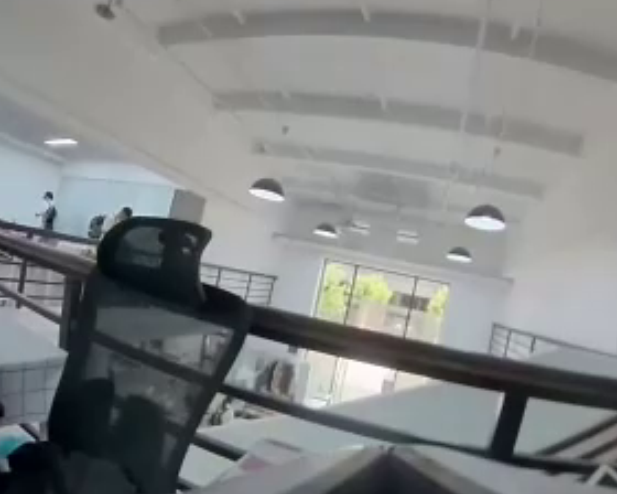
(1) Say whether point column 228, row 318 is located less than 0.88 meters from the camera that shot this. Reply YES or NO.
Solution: YES
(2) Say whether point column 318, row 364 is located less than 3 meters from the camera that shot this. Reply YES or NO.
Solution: NO
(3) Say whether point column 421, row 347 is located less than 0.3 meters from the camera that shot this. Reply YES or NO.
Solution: NO
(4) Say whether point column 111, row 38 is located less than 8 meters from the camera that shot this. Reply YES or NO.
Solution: YES
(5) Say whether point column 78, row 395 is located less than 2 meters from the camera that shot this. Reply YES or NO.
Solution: YES
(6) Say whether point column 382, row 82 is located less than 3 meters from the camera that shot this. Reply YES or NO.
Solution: NO
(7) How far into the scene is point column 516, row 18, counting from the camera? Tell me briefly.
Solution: The camera is separated from point column 516, row 18 by 2.34 meters.
